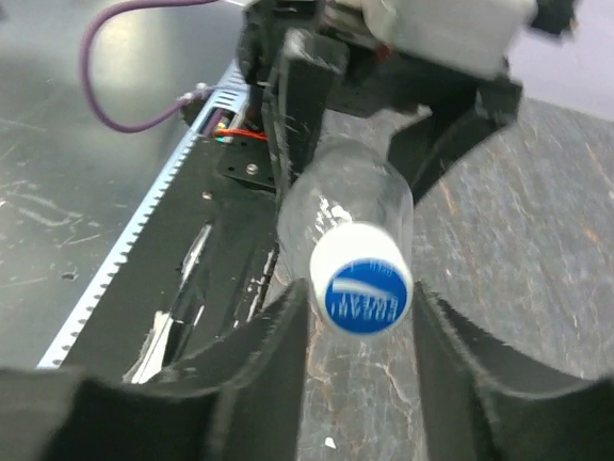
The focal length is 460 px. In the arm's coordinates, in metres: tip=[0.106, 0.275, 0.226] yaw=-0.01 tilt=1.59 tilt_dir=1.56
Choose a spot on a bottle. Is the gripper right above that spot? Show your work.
Bottle: at (344, 217)
Going straight down, the gripper lands at: (361, 287)
Offset right in the image ≈ -0.008 m
Offset up in the image ≈ 0.024 m
Image right, in the arm's axes = (cos(yaw), sin(yaw)) = (cos(-0.01), sin(-0.01)) = (1.000, -0.010)
Image up, in the arm's axes = (-sin(yaw), cos(yaw)) = (0.010, 1.000)
Move = offset right × image right + offset up × image up = -0.008 × (1.000, -0.010) + 0.024 × (0.010, 1.000) = (-0.008, 0.024) m
Goal = tip + move = (0.106, 0.275) + (-0.008, 0.024) = (0.098, 0.299) m
Distance to move = √((-0.008)² + 0.024²) = 0.025 m
Lined up (within 0.02 m)? 0.025 ≥ 0.02, so no
